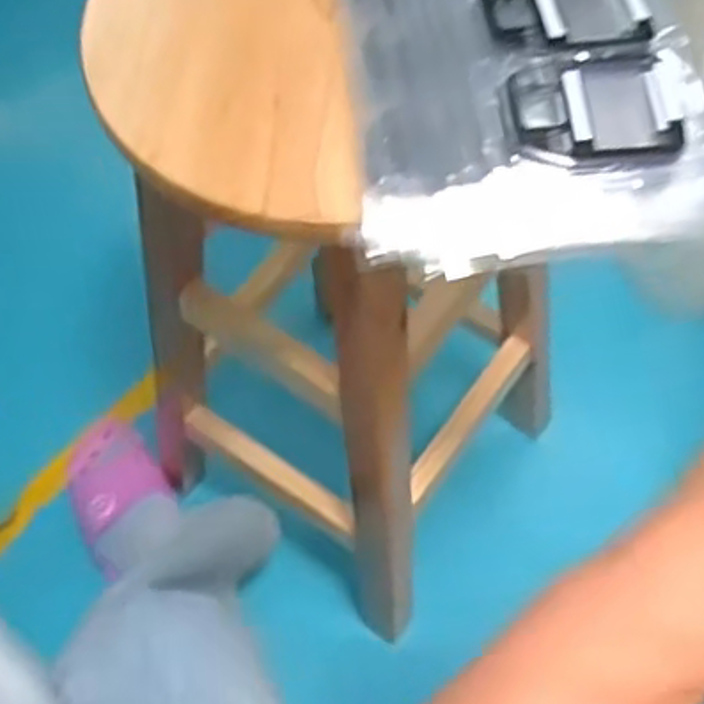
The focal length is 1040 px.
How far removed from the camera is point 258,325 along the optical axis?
73.1 centimetres

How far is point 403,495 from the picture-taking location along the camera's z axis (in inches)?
31.59

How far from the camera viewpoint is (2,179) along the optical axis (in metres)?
1.76

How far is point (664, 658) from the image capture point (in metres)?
0.26

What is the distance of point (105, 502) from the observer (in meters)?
1.01

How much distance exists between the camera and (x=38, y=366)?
1.81 m

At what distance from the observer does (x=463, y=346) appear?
3.588 feet

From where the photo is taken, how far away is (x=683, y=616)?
25.8cm

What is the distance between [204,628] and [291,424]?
386mm

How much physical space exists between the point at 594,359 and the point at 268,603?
432 mm

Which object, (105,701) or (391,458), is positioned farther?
(391,458)

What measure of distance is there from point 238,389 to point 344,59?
0.42 metres

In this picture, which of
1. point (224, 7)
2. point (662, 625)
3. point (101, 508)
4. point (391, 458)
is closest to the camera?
point (662, 625)

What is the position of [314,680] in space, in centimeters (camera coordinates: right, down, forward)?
(-3.7, 32.6, 104.8)

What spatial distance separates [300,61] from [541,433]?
630mm

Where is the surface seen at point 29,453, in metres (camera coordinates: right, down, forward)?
(-0.549, 0.171, 1.790)

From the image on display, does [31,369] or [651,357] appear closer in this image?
[651,357]

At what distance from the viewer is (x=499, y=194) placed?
47.3 centimetres

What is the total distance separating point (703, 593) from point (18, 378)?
165.9cm

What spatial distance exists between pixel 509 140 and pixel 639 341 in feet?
2.40

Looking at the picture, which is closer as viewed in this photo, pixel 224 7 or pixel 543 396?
pixel 224 7

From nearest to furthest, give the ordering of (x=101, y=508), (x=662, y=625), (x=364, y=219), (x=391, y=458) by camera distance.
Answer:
(x=662, y=625), (x=364, y=219), (x=391, y=458), (x=101, y=508)

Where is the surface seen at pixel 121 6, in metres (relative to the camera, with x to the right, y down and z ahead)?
(-0.129, -0.194, 0.577)
